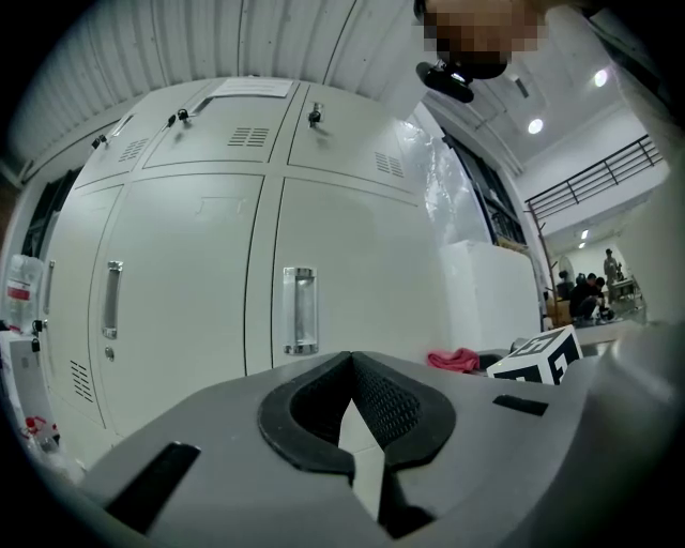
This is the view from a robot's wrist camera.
For the spot at (204,277) versus the cloth at (453,359), the deeper object is the cloth at (453,359).
In camera coordinates, the spot at (387,272) has a depth of 9.7 inches.
The distance from the camera to the metal handle at (299,309) is 7.5 inches.
From where the picture was taken, the spot at (374,125) is about 13.7 inches away.
From the viewpoint of this photo, the spot at (282,250) is 7.9 inches away.
